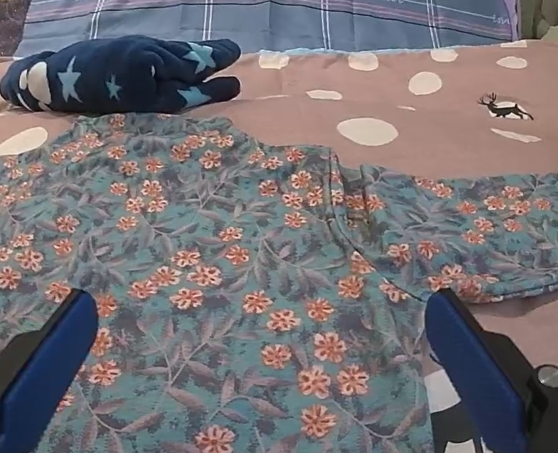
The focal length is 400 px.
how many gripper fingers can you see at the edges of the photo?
there are two gripper fingers.

Which is farther away in this picture, point 273,132 or the pink dotted bedspread at 553,338?
point 273,132

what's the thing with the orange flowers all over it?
it's a piece of clothing with long sleeves, laid out flat.

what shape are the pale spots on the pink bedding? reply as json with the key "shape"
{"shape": "oval"}

